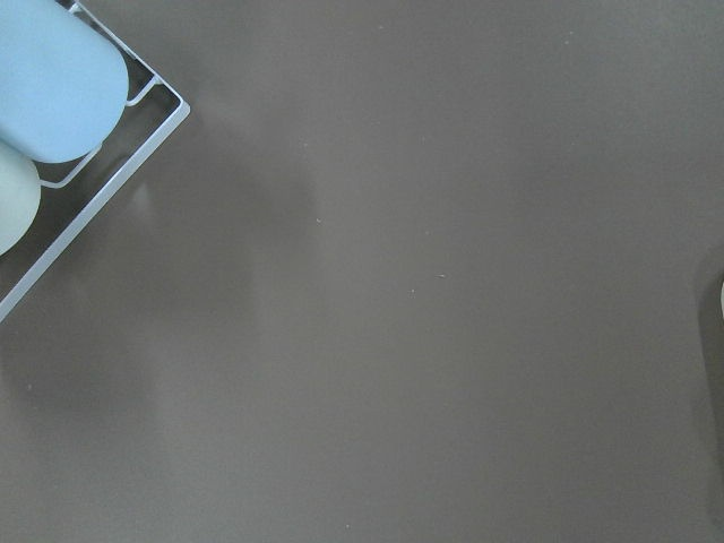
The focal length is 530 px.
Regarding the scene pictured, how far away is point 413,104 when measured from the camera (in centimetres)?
35.2

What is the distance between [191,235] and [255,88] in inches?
4.27

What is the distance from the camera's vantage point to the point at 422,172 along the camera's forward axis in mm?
350

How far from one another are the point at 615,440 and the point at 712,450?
6.2 centimetres

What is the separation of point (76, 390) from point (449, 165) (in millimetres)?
291

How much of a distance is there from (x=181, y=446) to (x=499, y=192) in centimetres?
26.8

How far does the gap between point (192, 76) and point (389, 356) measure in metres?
0.232

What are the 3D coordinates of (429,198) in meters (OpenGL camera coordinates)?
(0.044, 0.051, -0.349)

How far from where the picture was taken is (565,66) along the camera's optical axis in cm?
35.0

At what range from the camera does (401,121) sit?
352 millimetres

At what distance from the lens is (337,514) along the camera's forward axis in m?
0.341

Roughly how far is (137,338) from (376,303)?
0.161 m

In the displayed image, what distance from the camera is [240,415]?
1.137 feet

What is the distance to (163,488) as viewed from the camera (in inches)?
13.61

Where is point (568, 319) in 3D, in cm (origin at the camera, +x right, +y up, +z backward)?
(13.4, -2.9, -34.3)

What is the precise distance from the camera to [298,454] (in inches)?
13.54

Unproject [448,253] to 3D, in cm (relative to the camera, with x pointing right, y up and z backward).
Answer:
(5.7, 1.4, -34.7)

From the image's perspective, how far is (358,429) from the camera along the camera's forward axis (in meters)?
0.344
